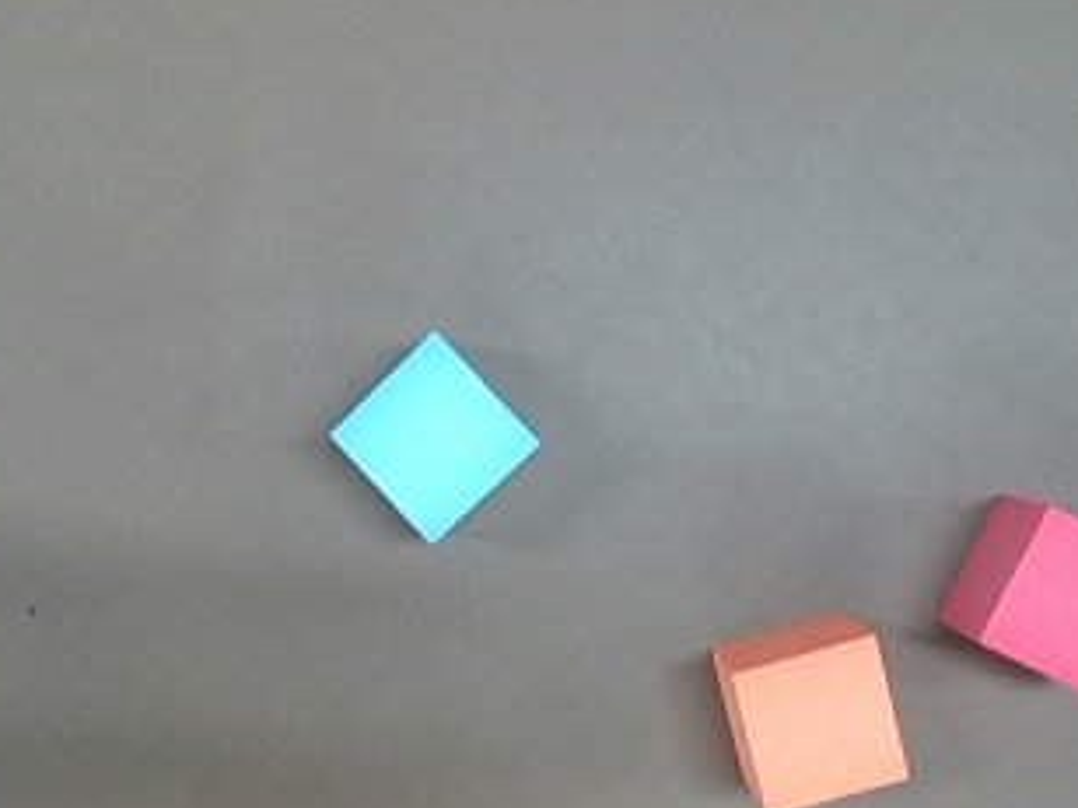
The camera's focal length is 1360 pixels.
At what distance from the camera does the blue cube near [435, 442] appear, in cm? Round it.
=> 53 cm
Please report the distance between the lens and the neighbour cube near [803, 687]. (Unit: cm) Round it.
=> 54 cm
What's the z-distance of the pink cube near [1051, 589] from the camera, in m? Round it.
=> 0.54 m
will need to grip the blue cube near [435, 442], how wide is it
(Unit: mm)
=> 58 mm
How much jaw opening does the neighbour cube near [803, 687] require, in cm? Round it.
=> 7 cm
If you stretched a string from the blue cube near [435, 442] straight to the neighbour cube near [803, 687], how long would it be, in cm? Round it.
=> 18 cm
